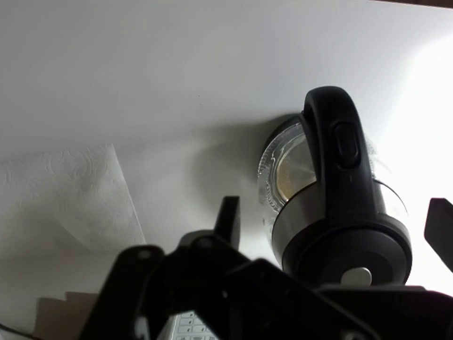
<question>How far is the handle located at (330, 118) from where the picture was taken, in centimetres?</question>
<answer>Somewhere near 28.3 centimetres.</answer>
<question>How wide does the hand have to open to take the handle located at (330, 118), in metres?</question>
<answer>0.044 metres or so.</answer>
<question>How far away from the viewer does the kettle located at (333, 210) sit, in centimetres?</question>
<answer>The kettle located at (333, 210) sits about 26.0 centimetres away.</answer>
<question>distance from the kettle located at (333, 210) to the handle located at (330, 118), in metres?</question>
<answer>~0.076 metres</answer>
